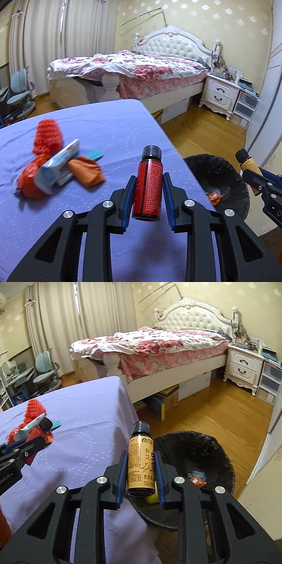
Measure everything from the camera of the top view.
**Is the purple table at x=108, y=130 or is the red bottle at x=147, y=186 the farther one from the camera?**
The purple table, I'd say.

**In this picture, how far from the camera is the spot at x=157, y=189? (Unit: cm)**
Approximately 10.1cm.

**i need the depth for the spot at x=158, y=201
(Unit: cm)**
Roughly 9.6cm.

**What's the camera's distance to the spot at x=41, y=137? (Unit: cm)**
Roughly 19.4cm from the viewpoint.

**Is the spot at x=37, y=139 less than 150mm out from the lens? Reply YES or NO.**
NO.

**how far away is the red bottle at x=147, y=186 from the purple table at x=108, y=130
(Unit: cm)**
It's about 20.4cm.

